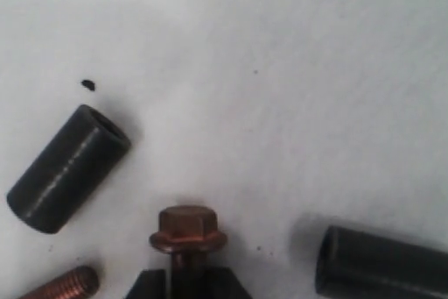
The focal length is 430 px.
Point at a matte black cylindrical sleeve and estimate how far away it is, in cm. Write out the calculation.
Position in the image: (89, 145)
Edge pixels: (43, 151), (91, 192)
Size in pixels = sqrt((91 - 43)^2 + (192 - 151)^2) = 63 px
Actual size: about 1.6 cm
Depth = focal length * actual size / size in pixels = 430 * 1.6 / 63 = 10.9 cm
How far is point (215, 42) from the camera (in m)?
0.112
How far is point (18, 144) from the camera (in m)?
0.123
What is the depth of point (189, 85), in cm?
11.4
